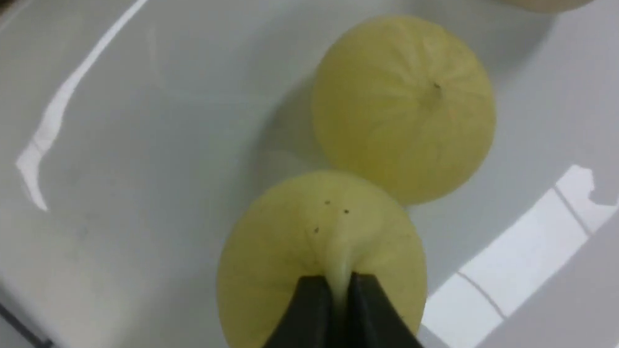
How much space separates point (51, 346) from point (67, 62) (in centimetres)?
8.1

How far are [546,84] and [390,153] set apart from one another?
86 millimetres

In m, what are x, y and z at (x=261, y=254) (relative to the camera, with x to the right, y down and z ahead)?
(-0.010, 0.017, 0.116)

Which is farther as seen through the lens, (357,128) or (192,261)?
(192,261)

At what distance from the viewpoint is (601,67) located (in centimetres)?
20.2

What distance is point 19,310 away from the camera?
159 mm

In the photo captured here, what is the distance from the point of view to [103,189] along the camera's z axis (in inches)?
6.11

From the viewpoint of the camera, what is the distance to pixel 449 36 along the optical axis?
157 millimetres

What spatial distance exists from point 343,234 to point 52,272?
0.278 feet

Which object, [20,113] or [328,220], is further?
[20,113]

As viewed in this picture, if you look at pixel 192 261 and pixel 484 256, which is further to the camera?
pixel 484 256

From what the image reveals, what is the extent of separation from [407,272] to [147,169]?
80 millimetres

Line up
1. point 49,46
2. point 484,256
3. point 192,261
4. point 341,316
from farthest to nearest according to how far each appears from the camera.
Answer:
1. point 484,256
2. point 192,261
3. point 49,46
4. point 341,316

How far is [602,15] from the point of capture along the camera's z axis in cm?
20.0

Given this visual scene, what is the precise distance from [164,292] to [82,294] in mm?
22

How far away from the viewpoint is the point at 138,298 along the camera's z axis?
0.161 m

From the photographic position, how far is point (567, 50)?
0.647 ft

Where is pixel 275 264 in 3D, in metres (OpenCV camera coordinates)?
(-0.007, 0.018, 0.114)

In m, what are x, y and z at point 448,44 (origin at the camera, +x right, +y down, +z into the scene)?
(0.038, -0.036, 0.154)

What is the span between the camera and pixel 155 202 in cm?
16.1

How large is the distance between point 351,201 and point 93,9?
0.269 feet

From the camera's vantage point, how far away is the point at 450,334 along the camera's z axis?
7.46 inches

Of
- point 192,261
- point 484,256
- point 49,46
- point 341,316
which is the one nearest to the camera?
point 341,316
